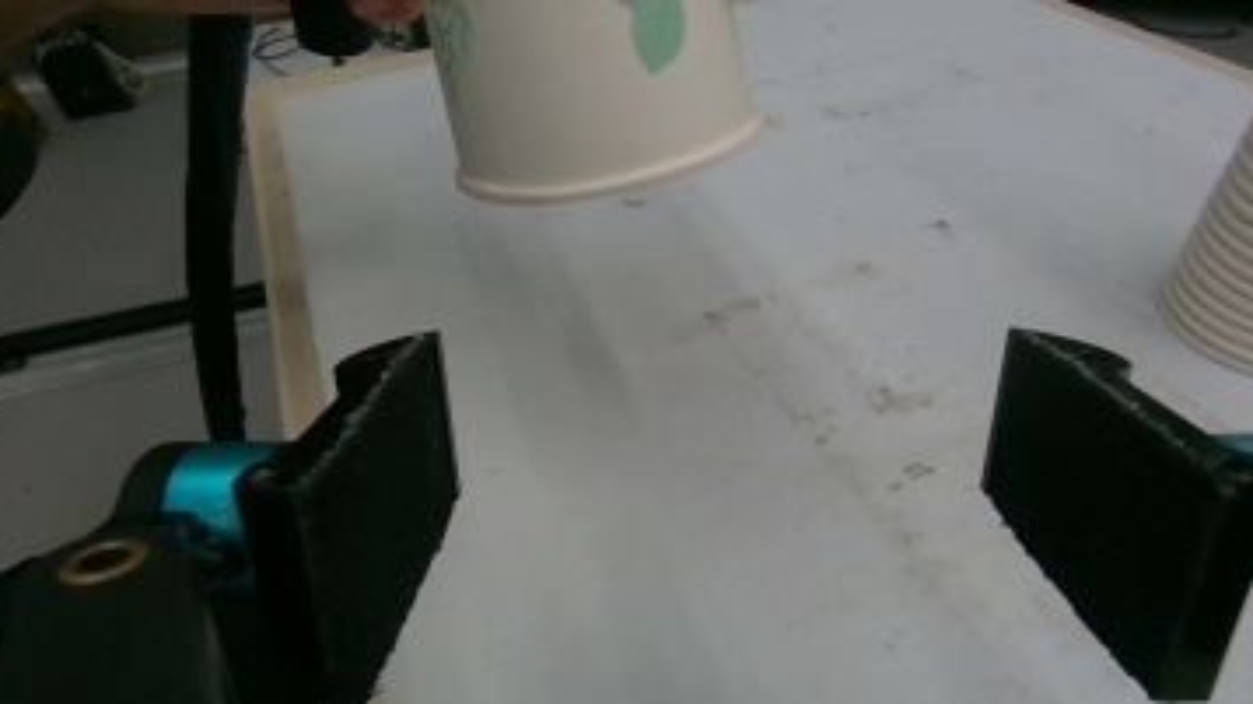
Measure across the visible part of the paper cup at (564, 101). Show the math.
True size ≈ 6.2 cm
Opposite edges: (446, 101), (750, 101)
Size in the image = 750 - 446 = 304 px
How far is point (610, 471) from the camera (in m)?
0.23
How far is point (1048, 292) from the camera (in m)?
0.29
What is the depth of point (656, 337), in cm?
27.9
